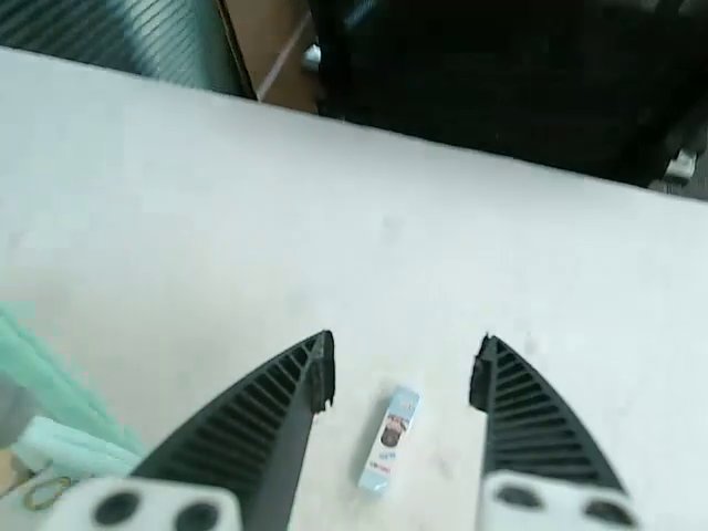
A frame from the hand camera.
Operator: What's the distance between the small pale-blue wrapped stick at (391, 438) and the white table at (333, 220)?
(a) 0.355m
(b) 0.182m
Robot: b
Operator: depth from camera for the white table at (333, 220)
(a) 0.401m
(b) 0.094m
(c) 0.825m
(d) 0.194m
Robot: a
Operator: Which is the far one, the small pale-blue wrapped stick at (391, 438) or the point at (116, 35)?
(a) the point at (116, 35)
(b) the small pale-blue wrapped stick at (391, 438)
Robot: a
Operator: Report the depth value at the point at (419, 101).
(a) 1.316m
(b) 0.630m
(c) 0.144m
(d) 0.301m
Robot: b
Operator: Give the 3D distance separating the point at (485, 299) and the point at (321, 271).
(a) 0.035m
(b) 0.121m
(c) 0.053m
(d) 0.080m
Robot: b
